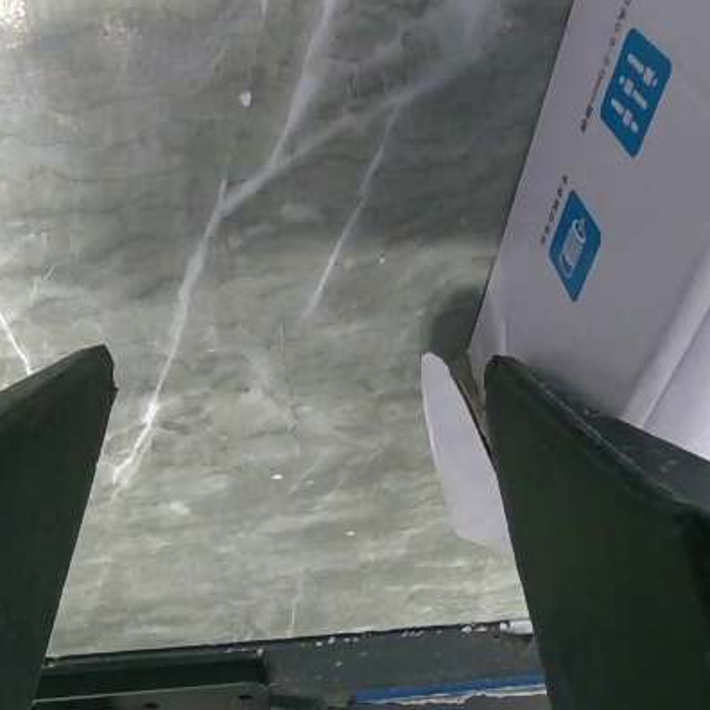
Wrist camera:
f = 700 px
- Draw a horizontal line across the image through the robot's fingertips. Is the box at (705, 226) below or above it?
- Above.
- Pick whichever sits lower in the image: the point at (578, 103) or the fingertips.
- The fingertips.
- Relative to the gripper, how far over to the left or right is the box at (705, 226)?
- Right: 0.057 m.
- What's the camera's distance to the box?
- Approximately 0.094 m.
